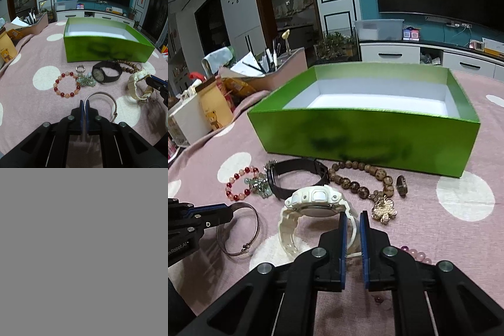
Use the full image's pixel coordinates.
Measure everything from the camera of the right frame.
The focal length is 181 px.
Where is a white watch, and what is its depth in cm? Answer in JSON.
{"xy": [313, 203], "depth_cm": 12.2}
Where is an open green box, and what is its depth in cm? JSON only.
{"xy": [366, 136], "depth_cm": 17.9}
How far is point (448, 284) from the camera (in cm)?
5.1
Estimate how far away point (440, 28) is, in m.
1.344
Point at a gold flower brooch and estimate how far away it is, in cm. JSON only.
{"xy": [383, 209], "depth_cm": 15.6}
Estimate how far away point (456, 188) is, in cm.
17.3
